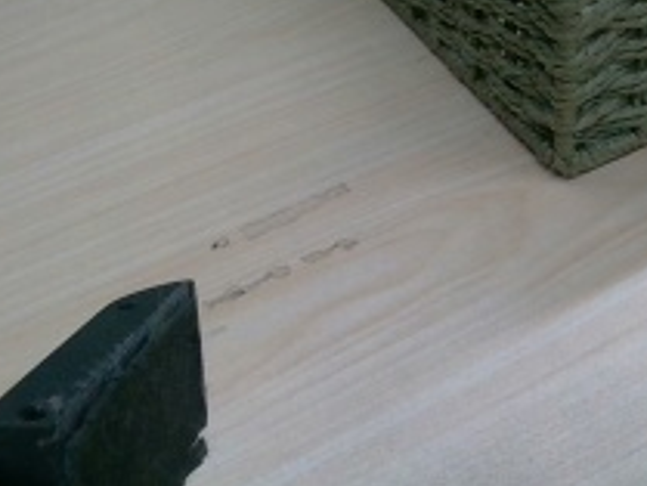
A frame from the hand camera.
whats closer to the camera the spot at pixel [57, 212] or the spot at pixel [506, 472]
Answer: The spot at pixel [506, 472]
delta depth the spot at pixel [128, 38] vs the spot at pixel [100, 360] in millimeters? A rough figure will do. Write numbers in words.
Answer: Two hundred ninety-two millimetres
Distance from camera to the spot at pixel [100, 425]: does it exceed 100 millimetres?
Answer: No
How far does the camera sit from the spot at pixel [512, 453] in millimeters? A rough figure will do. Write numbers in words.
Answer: One hundred sixty millimetres
